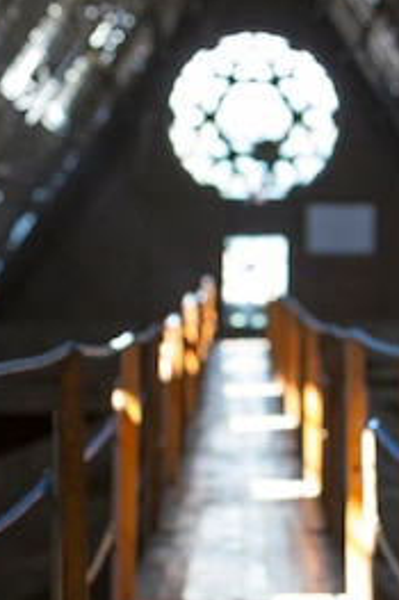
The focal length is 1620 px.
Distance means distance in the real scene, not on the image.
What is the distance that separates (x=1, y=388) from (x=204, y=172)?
571 centimetres

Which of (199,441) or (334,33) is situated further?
(334,33)

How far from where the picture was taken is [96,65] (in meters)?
20.4

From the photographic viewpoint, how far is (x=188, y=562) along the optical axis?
7.87 m

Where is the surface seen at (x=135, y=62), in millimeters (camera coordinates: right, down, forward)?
(-897, -3340, 23443)

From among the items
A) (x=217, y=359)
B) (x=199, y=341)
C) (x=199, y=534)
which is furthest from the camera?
(x=217, y=359)

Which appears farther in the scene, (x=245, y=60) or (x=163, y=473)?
(x=245, y=60)

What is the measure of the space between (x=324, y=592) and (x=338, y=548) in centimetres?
82

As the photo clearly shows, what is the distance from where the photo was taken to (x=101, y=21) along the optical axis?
1902 centimetres

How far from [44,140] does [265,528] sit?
11841 millimetres

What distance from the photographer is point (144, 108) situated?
80.8 feet

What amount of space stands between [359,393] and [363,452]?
1.00 ft

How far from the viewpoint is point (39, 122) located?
19.1 metres

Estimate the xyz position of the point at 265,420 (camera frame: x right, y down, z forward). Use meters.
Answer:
(0.59, 1.08, 14.53)

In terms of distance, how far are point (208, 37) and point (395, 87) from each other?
3.21 m

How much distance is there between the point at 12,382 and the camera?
20.6 meters

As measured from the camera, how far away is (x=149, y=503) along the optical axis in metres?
8.58

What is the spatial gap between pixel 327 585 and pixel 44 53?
37.1 ft

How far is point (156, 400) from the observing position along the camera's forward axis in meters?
9.18

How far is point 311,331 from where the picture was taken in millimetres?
10740

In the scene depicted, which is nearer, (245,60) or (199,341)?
(199,341)

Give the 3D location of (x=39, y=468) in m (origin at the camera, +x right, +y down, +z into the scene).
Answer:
(-1.39, 1.46, 14.09)

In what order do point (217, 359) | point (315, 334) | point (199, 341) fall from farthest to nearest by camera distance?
point (217, 359), point (199, 341), point (315, 334)
